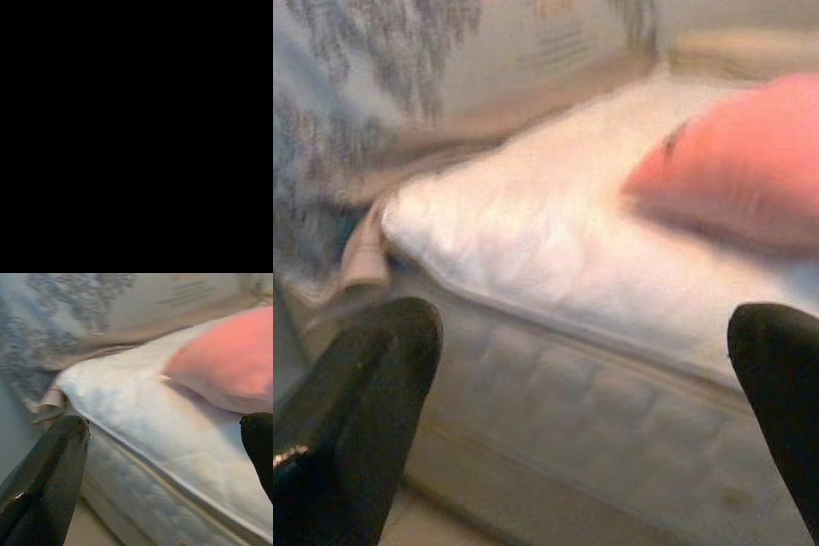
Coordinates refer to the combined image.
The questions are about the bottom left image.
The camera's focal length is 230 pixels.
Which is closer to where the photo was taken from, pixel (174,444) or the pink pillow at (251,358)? The pink pillow at (251,358)
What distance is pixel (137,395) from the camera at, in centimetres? ~50.7 cm
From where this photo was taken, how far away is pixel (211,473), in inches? ~13.2 in
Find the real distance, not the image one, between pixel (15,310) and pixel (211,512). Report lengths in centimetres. ~65.5 cm
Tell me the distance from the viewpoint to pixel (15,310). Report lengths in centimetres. ~61.8 cm
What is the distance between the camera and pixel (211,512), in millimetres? ~333 mm
